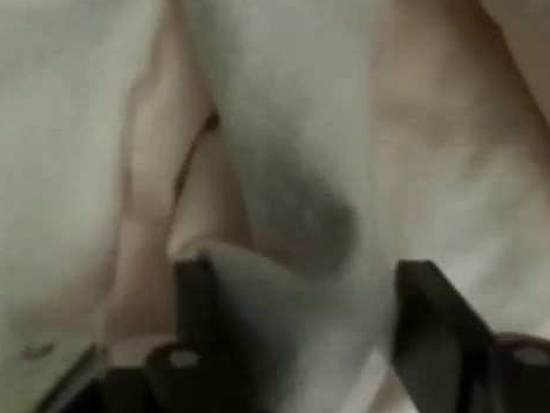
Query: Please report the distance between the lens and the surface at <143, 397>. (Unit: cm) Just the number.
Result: 12
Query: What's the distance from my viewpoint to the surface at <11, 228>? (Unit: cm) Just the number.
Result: 16
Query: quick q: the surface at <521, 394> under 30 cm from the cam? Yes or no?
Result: Yes
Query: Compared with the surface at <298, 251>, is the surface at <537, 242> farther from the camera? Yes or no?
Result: Yes
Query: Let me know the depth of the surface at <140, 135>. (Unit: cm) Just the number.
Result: 16
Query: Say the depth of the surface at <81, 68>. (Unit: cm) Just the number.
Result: 16
